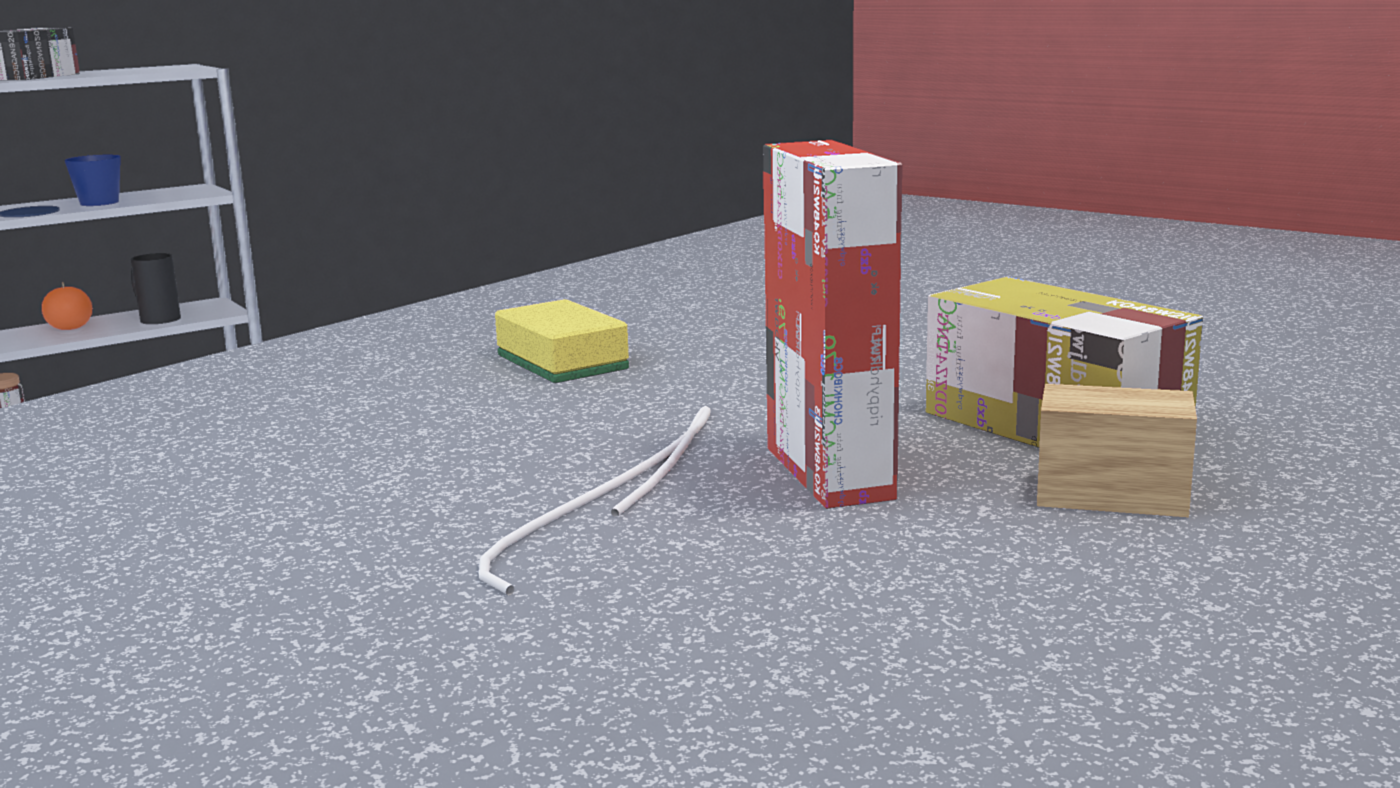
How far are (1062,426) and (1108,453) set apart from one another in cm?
2.5

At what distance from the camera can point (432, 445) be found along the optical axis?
81.1cm

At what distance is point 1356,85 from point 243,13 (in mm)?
3068

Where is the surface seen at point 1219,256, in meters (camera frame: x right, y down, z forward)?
(0.458, -0.121, 1.240)

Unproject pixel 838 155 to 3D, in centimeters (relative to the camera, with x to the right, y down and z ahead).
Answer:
(6.8, -11.7, 68.9)

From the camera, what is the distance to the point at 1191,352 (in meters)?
0.76

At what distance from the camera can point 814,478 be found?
2.336 feet

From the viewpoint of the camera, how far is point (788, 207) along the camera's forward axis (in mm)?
708

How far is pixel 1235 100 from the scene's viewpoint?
4.412 ft

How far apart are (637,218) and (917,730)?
4.05m

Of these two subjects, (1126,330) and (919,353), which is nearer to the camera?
(1126,330)

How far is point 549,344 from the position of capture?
91.6 cm

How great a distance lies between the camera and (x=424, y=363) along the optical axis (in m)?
0.98

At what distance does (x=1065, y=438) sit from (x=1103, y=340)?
74mm

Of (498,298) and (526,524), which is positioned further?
(498,298)

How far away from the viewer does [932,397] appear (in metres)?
0.83

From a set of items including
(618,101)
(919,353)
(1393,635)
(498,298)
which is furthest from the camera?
(618,101)

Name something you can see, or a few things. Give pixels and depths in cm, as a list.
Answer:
- sponge (562,340): 91.7 cm
